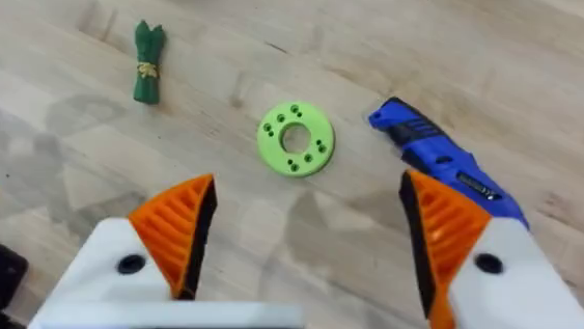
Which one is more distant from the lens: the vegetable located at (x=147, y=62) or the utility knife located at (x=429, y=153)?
The vegetable lies farther out.

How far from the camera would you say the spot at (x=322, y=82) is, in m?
Maybe 0.461 m.

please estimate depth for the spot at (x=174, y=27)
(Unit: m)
It's 0.489 m away.

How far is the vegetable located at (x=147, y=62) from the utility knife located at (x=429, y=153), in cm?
approx 35.0 cm

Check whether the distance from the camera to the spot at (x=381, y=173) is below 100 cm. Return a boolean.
true

